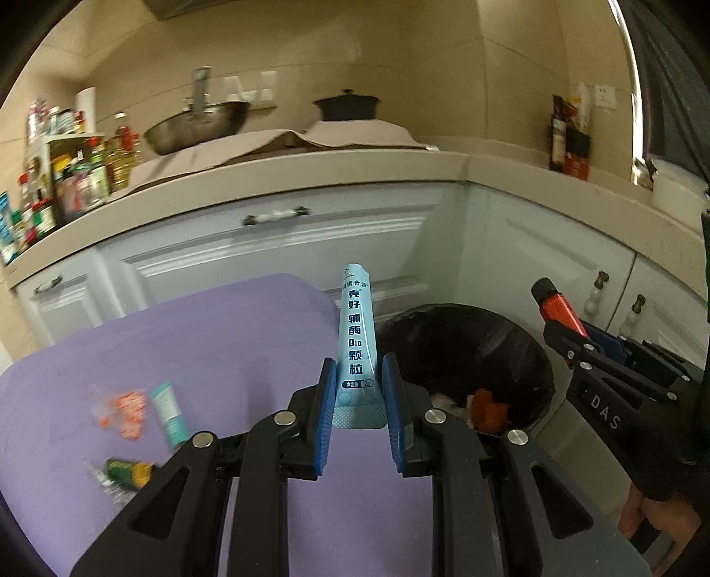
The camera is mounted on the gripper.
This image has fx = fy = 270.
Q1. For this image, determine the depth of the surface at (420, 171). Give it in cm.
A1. The camera depth at the surface at (420, 171) is 47 centimeters.

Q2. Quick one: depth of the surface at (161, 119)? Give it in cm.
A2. The depth of the surface at (161, 119) is 62 centimeters.

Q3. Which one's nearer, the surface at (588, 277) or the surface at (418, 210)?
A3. Comparing the surface at (588, 277) with the surface at (418, 210), the nearer to the camera is the surface at (588, 277).

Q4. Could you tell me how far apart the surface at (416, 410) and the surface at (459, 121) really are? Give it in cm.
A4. The segment joining the surface at (416, 410) and the surface at (459, 121) has a length of 81 centimeters.

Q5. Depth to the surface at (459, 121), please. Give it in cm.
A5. The depth of the surface at (459, 121) is 62 centimeters.

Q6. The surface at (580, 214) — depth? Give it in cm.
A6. The range from the camera to the surface at (580, 214) is 28 centimeters.

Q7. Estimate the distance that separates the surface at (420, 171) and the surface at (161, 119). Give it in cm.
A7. Straight-line distance, the surface at (420, 171) to the surface at (161, 119): 93 centimeters.

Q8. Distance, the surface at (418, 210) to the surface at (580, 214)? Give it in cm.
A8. The distance from the surface at (418, 210) to the surface at (580, 214) is 33 centimeters.

